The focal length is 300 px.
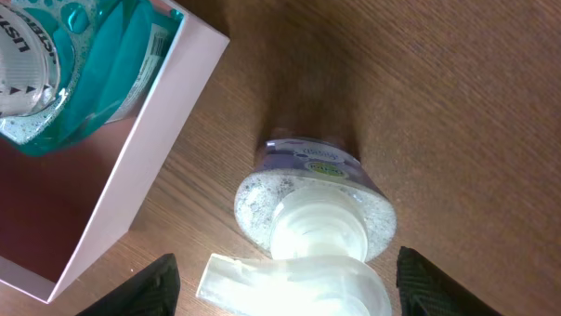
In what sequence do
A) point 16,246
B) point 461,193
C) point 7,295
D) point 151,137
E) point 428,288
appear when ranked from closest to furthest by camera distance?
1. point 428,288
2. point 151,137
3. point 16,246
4. point 461,193
5. point 7,295

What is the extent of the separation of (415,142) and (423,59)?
0.062 metres

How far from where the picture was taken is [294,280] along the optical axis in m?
0.091

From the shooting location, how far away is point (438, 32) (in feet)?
0.703

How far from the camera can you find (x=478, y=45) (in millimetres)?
216

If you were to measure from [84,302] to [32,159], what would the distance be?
0.148m

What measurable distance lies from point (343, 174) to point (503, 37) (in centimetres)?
16.5

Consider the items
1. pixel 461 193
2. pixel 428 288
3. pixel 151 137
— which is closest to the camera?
pixel 428 288

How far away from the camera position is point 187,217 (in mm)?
261

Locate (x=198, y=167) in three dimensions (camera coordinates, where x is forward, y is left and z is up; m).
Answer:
(0.249, 0.068, -0.008)

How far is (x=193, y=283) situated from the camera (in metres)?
0.279

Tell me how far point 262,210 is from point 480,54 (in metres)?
0.195

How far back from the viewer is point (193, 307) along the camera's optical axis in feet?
0.938

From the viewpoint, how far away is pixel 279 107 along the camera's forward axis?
233 millimetres

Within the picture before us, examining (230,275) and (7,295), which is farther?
(7,295)

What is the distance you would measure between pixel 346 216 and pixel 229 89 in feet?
0.472

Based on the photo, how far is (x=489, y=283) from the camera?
265 mm

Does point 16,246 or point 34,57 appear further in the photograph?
point 16,246

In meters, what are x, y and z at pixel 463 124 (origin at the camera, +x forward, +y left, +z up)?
(0.230, -0.140, 0.026)

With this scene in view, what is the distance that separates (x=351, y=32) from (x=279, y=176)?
0.134 m

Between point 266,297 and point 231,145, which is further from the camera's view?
point 231,145

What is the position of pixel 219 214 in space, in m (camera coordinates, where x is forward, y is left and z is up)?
(0.259, 0.053, -0.048)

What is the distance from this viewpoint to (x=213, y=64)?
0.707 feet
